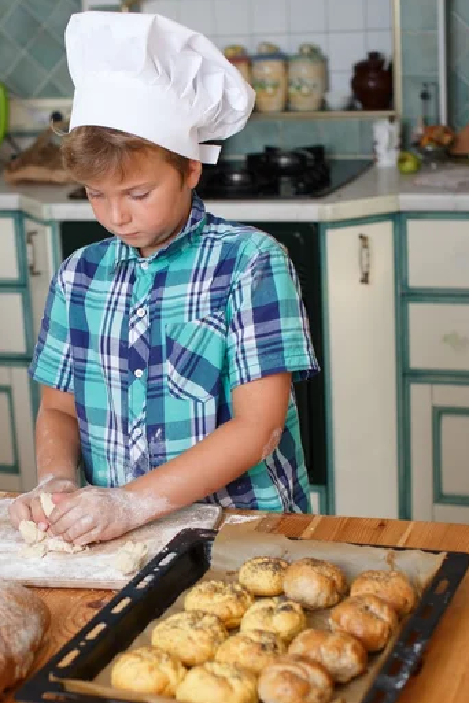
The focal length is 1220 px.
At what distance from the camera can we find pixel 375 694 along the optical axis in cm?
97

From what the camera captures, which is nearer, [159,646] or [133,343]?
[159,646]

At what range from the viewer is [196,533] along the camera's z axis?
4.21 feet

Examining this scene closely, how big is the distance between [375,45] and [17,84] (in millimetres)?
1061

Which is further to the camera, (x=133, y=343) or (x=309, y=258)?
(x=309, y=258)

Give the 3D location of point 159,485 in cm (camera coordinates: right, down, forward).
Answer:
(-9, 16, 145)

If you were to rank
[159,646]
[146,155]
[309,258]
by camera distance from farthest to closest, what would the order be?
[309,258], [146,155], [159,646]

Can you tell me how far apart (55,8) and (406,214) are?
51.9 inches

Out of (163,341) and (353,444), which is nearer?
(163,341)

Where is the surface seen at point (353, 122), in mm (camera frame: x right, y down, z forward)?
(317, -612, 3257)

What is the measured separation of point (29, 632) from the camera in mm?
1125

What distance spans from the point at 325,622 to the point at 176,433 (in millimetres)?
531

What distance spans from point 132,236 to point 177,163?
0.11 meters

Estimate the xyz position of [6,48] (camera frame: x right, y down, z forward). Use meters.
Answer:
(-0.66, -0.88, 3.55)

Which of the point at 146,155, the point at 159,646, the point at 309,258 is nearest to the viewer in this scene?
the point at 159,646

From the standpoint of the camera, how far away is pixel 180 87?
4.77 ft

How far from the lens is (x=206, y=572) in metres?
1.24

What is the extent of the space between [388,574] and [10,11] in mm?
2772

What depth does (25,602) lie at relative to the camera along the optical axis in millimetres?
1155

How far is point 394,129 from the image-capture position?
3.15 metres

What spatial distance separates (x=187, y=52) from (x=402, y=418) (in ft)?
5.27

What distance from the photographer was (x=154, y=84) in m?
1.43

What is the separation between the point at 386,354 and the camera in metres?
2.85
